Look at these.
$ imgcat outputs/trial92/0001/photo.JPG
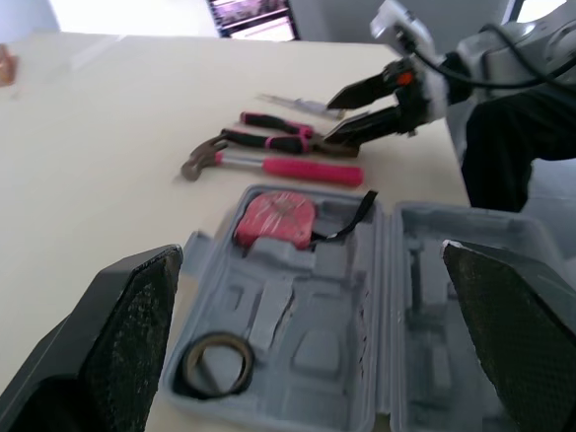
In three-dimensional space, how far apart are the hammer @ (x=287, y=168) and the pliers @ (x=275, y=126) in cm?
Best guess: 8.9 cm.
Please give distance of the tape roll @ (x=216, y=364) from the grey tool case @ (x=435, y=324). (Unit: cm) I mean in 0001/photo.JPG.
I get 13.5 cm.
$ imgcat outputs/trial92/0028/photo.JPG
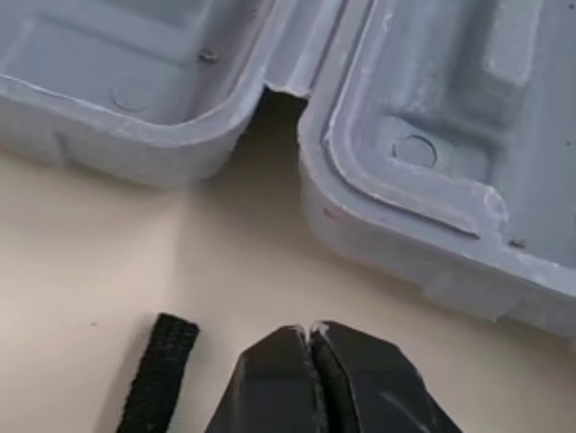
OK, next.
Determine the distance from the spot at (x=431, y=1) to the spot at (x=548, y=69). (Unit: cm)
The distance is about 2.5 cm.
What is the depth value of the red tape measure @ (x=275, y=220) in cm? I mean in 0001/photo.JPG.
Around 31.1 cm.
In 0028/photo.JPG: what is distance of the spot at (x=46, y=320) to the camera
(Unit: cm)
It's roughly 11.3 cm from the lens.
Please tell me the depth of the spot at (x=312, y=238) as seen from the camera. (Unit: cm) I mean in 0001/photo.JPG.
30.3 cm or so.
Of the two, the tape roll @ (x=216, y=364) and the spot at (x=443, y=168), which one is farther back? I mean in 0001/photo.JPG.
The spot at (x=443, y=168) is the farther one.
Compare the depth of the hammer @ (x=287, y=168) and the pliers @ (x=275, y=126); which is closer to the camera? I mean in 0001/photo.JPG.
That would be the hammer.
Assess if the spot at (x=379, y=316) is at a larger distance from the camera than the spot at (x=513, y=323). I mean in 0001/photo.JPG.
Yes
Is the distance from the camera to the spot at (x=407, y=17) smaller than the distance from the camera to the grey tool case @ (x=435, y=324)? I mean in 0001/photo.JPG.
No
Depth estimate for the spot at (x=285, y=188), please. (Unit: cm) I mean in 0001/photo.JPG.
Roughly 34.4 cm.
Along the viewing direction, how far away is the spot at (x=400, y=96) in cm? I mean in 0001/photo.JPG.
35.5 cm, roughly.
